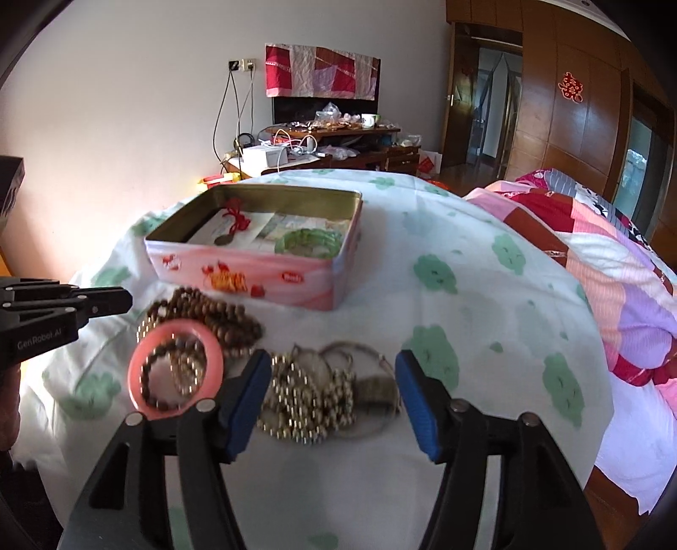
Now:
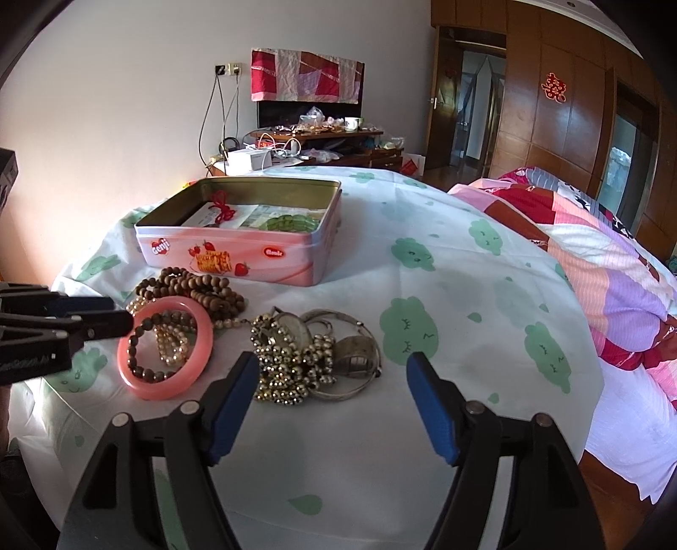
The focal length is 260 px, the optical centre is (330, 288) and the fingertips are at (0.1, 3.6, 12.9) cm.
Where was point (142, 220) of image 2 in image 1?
[152, 234]
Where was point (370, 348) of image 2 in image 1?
[392, 389]
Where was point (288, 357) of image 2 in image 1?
[309, 399]
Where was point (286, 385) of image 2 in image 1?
[305, 424]
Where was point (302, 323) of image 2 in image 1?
[322, 358]
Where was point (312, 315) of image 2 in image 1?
[332, 345]
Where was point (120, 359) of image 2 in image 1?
[131, 382]
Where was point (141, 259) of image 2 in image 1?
[152, 272]
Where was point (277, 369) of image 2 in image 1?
[297, 408]
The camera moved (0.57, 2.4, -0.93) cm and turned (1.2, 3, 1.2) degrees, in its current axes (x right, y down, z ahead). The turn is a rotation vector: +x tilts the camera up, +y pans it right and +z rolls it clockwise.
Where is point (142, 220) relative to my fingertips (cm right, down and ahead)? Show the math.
In image 1: (152, 234)
Lens distortion: too large to triangulate
Depth ~ 21.3 cm
Right of the camera ~ -19.7 cm
Down from the camera ~ -7.1 cm
Offset = (right, down, depth) - fingertips = (-19.7, -7.1, 21.3) - (0.1, 3.6, 12.9) = (-19.8, -10.7, 8.4) cm
Between the fingers? no
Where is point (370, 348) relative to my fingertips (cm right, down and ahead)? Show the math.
In image 1: (392, 389)
Lens distortion: too large to triangulate
Depth ~ 14.2 cm
Right of the camera = (x - centre x) * depth / focal length = (370 - 330) * 14.2 / 260 = 2.2 cm
Down from the camera = (y - centre y) * depth / focal length = (348 - 288) * 14.2 / 260 = 3.3 cm
Offset = (right, down, depth) - fingertips = (2.2, 3.3, 14.2) - (0.1, 3.6, 12.9) = (2.1, -0.3, 1.3) cm
Between the fingers? maybe
